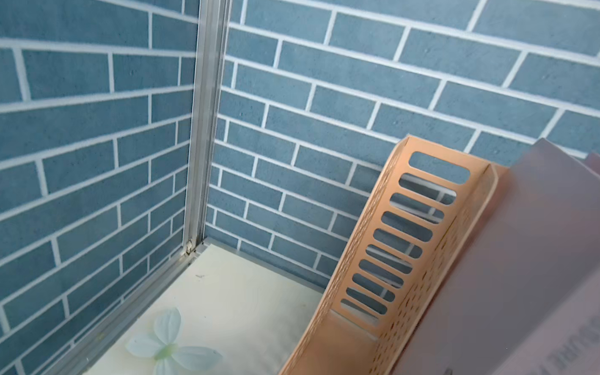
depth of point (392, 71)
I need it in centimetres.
41.3 cm
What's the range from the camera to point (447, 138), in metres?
0.423 m
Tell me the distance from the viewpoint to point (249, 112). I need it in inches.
18.5 in
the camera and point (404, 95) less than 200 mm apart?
No
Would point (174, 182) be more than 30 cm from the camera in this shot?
Yes
